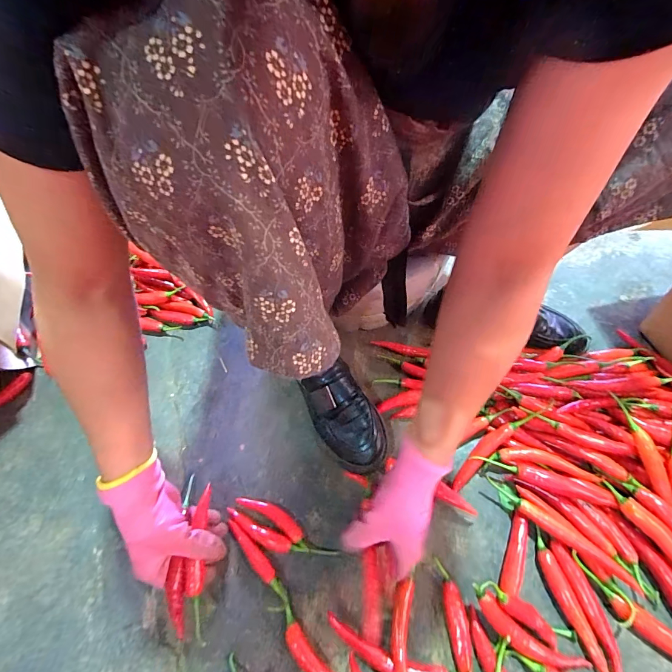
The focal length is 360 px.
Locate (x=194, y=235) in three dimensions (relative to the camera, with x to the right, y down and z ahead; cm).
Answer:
(-7.1, -5.1, 18.2)

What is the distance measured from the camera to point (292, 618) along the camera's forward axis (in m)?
0.397

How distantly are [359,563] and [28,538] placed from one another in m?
0.424

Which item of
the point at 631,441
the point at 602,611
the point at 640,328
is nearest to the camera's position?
the point at 602,611

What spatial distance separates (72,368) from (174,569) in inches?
9.65

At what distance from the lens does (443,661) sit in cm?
38.0

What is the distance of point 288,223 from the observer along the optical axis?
174mm

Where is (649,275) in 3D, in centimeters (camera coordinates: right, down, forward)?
(57.6, -11.1, 66.3)

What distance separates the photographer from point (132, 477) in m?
0.362

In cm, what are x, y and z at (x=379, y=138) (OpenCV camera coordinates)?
(2.4, -11.1, 20.3)

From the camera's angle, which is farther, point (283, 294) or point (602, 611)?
point (602, 611)

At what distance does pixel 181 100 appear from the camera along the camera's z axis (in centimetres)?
14.0

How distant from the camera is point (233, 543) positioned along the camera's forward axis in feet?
1.454

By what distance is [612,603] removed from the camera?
1.278 ft

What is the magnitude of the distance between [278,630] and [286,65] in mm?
509

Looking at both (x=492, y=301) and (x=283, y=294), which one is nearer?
(x=283, y=294)

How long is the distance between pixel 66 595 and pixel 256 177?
0.546 metres

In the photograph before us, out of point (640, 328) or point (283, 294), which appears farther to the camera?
point (640, 328)

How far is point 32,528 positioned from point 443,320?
57.6cm

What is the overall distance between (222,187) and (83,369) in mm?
242

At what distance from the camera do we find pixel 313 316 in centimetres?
21.0

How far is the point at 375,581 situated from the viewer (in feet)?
1.192

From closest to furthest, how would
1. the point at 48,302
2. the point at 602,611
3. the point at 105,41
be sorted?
the point at 105,41
the point at 48,302
the point at 602,611
